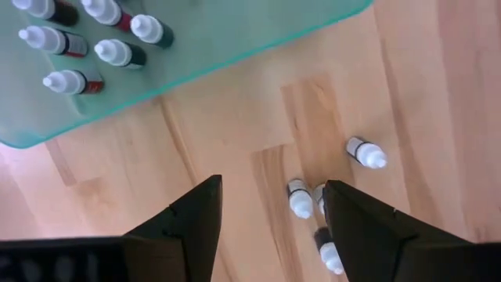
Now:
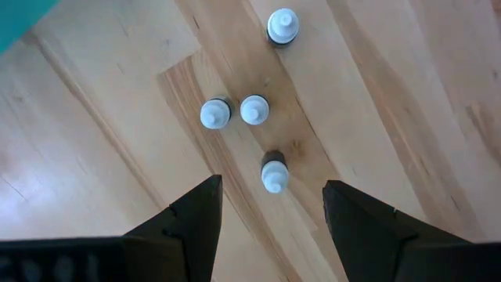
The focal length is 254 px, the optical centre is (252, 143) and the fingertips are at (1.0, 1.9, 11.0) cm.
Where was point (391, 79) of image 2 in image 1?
[428, 196]
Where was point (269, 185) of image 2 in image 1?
[330, 267]
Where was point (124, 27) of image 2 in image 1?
[237, 112]
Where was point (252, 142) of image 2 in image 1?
[311, 218]
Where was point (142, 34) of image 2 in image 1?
[250, 119]
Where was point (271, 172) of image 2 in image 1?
[331, 256]
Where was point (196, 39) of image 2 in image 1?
[292, 134]
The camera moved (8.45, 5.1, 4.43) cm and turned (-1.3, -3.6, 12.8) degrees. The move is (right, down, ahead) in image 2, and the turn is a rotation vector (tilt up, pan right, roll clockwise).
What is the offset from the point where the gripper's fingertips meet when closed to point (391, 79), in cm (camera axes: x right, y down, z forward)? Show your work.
In image 1: (428, 196)
Lens distortion: small
Without the rotation = (428, 196) rotated by (1.3, 3.6, -12.8) degrees = (459, 149)
Parallax in y = 149 − 79 = 70 px
Pixels from centre = 149 − 143 = 6 px
Depth = (focal length × move down − pixels from centre × move ahead) / parallax = (254 × 5.1 − 6 × 4.43) / 70 = (1295.4 − 26.58) / 70 = 1268.82 / 70 = 18.1 cm
Right of the camera = (x − centre x) × depth / focal length = (391 − 252) × 18.1 / 254 = 9.9 cm
Down from the camera = (y − centre y) × depth / focal length = (79 − 143) × 18.1 / 254 = -4.6 cm
From the fingertips = (right, down, depth) − fingertips = (9.9, -4.6, 18.1) − (1.0, 1.9, 11.0) = (8.9, -6.5, 7.1) cm
Between the fingers? no
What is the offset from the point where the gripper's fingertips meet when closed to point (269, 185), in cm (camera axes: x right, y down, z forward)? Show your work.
In image 1: (330, 267)
Lens distortion: small
Without the rotation = (330, 267) rotated by (1.3, 3.6, -12.8) degrees = (372, 241)
Parallax in x = 372 − 269 = 103 px
Pixels from centre = 372 − 252 = 120 px
Depth = (focal length × move right − pixels from centre × move ahead) / parallax = (254 × 8.45 − 120 × 4.43) / 103 = (2146.3 − 531.6) / 103 = 1614.7 / 103 = 15.7 cm
Right of the camera = (x − centre x) × depth / focal length = (269 − 252) × 15.7 / 254 = 1.1 cm
Down from the camera = (y − centre y) × depth / focal length = (185 − 143) × 15.7 / 254 = 2.6 cm
From the fingertips = (right, down, depth) − fingertips = (1.1, 2.6, 15.7) − (1.0, 1.9, 11.0) = (0.1, 0.7, 4.7) cm
Between the fingers? no
